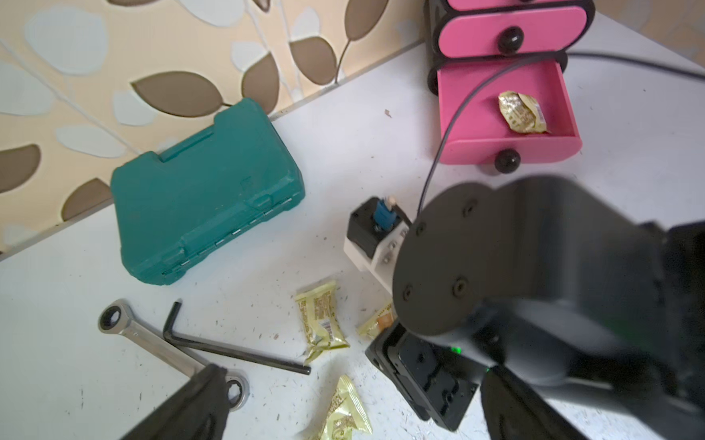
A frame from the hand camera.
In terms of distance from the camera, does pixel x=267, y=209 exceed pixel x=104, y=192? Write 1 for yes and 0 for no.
0
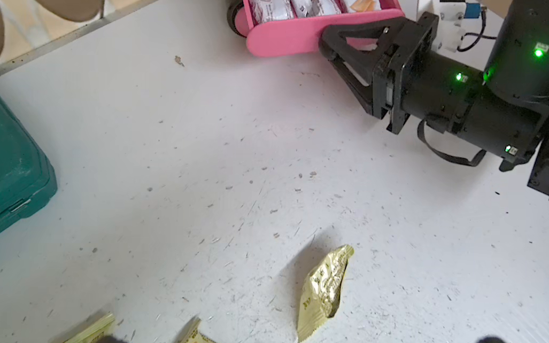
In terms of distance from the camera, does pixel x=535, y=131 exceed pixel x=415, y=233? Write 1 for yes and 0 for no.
0
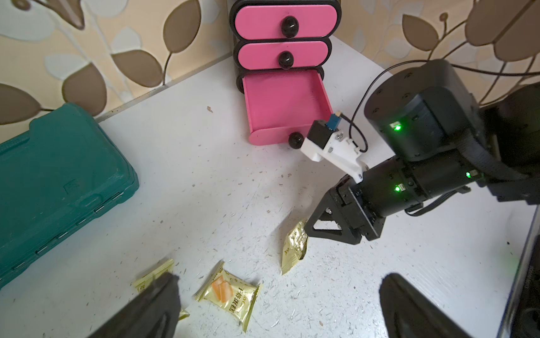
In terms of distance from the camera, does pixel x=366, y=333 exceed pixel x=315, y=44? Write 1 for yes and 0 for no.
0
